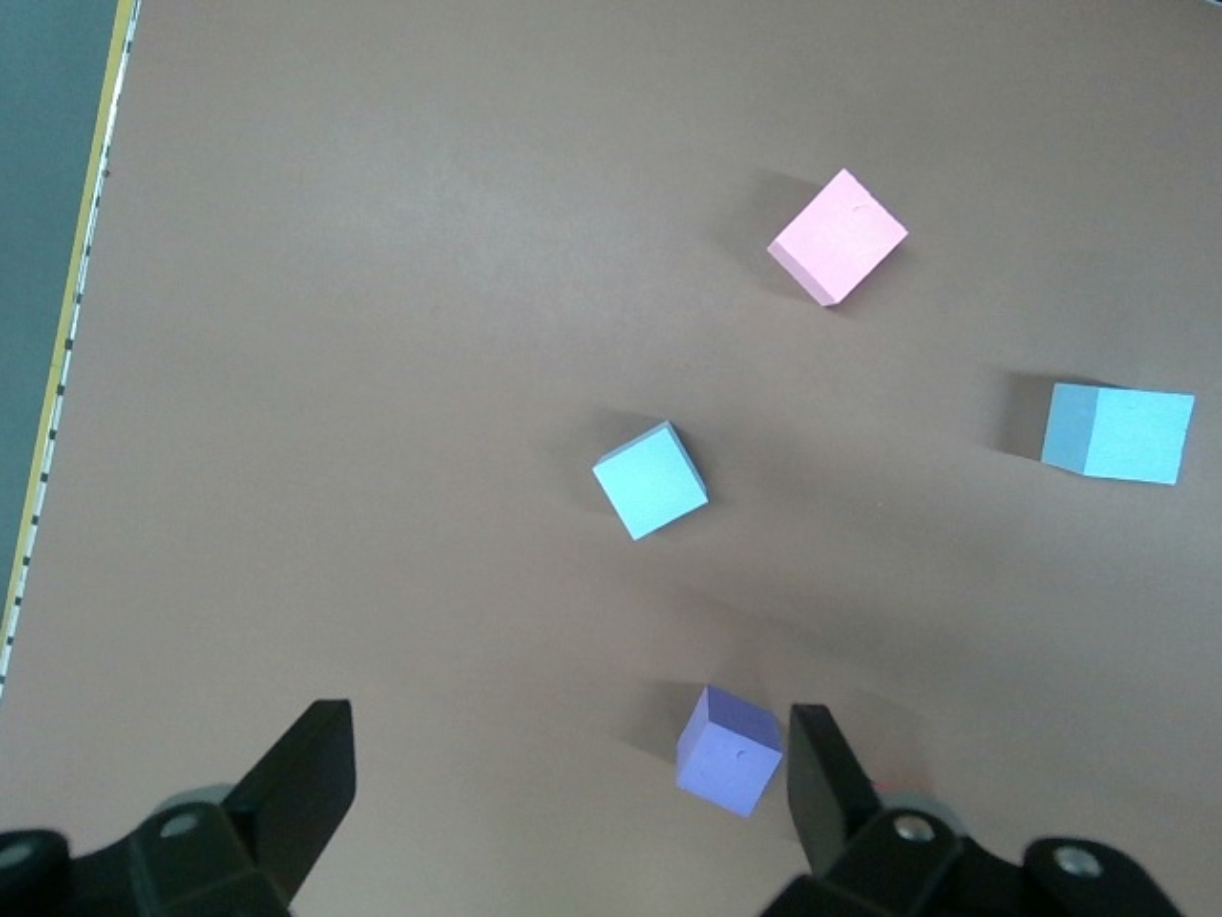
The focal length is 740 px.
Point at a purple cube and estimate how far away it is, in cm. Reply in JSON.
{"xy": [732, 736], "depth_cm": 54.7}
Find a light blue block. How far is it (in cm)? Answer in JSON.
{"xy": [652, 482], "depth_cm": 52.1}
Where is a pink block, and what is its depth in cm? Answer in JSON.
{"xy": [837, 239], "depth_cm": 48.5}
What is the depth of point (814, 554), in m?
0.58
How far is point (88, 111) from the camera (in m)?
0.58
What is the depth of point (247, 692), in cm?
64.4
